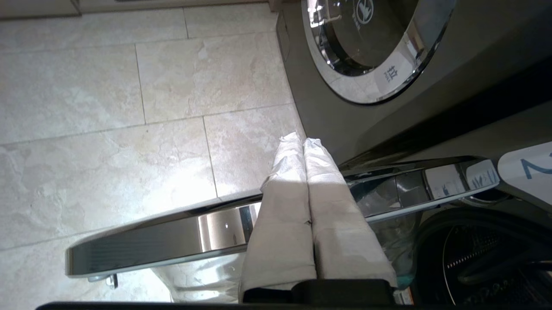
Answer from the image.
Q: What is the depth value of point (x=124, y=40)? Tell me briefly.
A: In this image, the depth of point (x=124, y=40) is roughly 106.6 cm.
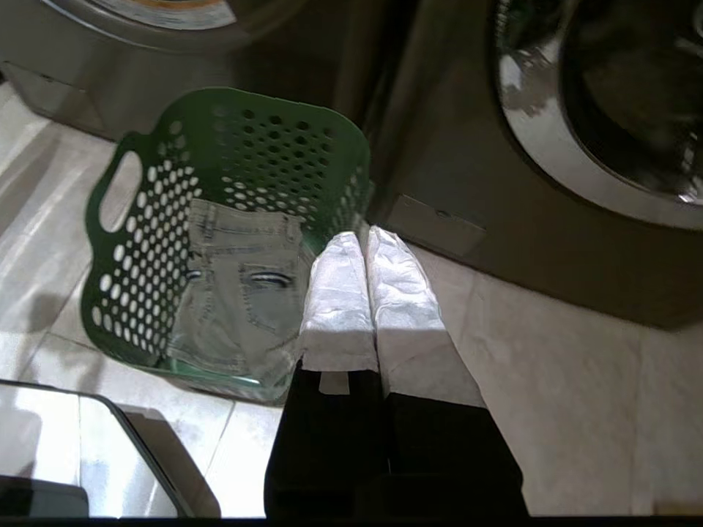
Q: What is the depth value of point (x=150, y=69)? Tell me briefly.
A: In this image, the depth of point (x=150, y=69) is roughly 70.3 cm.
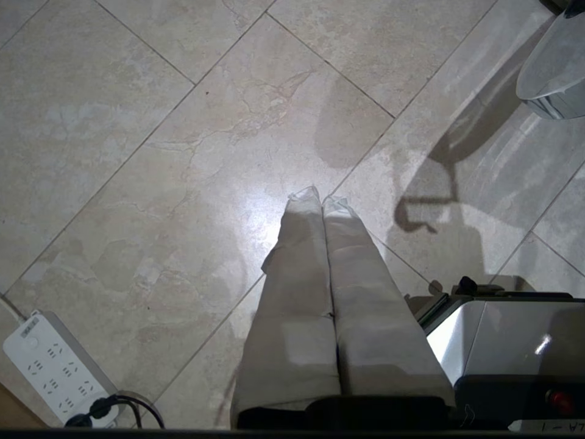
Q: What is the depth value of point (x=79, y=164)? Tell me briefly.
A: In this image, the depth of point (x=79, y=164) is roughly 73.9 cm.
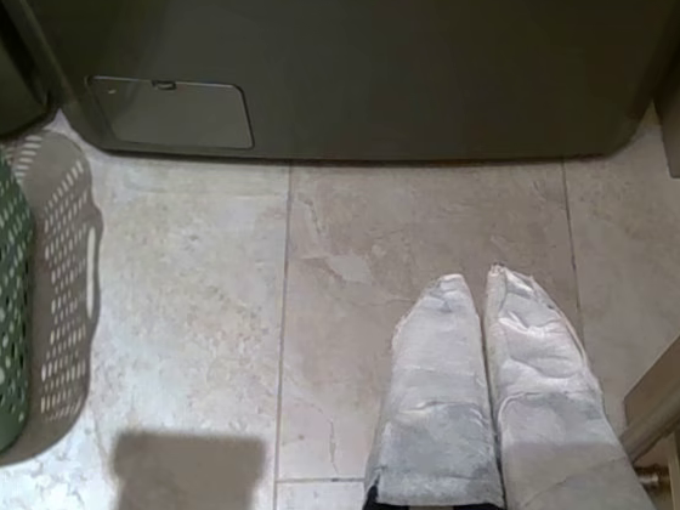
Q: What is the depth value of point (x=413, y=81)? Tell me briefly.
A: In this image, the depth of point (x=413, y=81) is roughly 82.5 cm.
